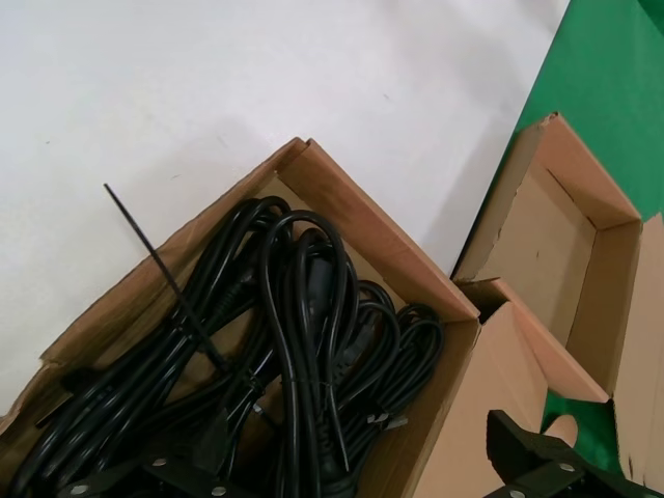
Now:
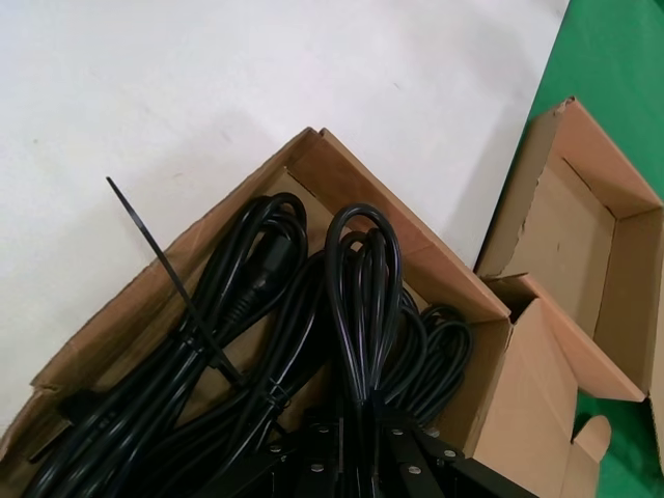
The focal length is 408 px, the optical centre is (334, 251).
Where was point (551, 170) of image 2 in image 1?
[535, 181]
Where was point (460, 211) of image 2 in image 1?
[442, 217]
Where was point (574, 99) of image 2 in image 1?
[557, 114]
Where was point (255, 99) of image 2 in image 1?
[251, 107]
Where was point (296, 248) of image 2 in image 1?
[282, 247]
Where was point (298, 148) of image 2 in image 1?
[286, 156]
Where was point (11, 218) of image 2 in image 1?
[24, 211]
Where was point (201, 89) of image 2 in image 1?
[200, 97]
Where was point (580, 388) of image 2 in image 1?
[550, 388]
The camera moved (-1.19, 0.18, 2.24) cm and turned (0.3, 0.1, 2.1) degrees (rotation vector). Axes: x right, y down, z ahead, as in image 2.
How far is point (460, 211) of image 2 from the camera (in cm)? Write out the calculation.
In image 1: (442, 217)
Lens distortion: small
Without the rotation = (442, 217) rotated by (-0.3, -0.1, -2.1) degrees = (440, 215)
Shift in x = 440 - 460 = -20 px
Pixels from centre = 440 - 334 = 106 px
Depth = (focal length × move right - pixels from centre × move ahead) / shift = (408 × (-1.19) - 106 × 2.24) / (-20) = (-485.52 - 237.44) / (-20) = -722.96 / (-20) = 36.1 cm
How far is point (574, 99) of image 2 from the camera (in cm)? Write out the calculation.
In image 1: (557, 114)
Lens distortion: small
Without the rotation = (557, 114) rotated by (-0.3, -0.1, -2.1) degrees = (551, 108)
Shift in x = 551 - 574 = -23 px
Pixels from centre = 551 - 334 = 217 px
Depth = (focal length × move right - pixels from centre × move ahead) / shift = (408 × (-1.19) - 217 × 2.24) / (-23) = (-485.52 - 486.08) / (-23) = -971.6 / (-23) = 42.2 cm
